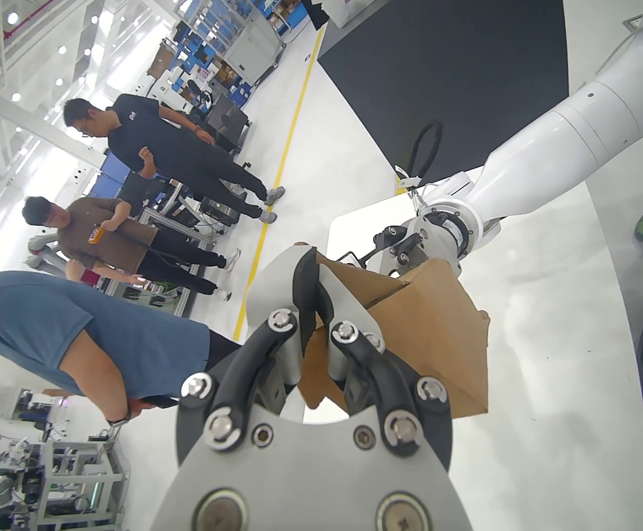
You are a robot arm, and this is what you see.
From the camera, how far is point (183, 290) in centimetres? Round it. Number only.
284
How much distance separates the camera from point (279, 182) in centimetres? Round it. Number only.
263
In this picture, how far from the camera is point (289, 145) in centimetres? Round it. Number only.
284
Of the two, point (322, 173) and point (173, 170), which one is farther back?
point (322, 173)
